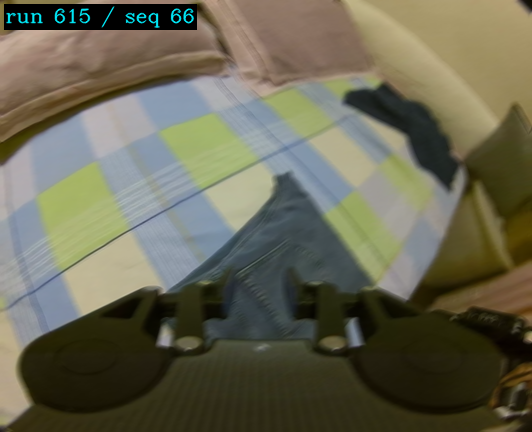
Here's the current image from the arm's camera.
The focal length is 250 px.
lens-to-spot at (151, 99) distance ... 50.3 centimetres
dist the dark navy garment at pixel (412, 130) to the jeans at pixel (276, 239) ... 65.1 centimetres
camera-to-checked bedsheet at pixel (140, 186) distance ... 41.3 centimetres
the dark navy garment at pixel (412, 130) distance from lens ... 69.4 centimetres
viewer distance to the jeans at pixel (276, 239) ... 40.1 centimetres
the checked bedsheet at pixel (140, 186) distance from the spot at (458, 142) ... 118.6 centimetres
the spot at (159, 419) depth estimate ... 3.4 centimetres
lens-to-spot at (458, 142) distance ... 81.8 centimetres
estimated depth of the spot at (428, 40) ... 74.7 centimetres
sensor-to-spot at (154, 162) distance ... 44.1 centimetres
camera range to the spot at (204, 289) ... 10.0 centimetres
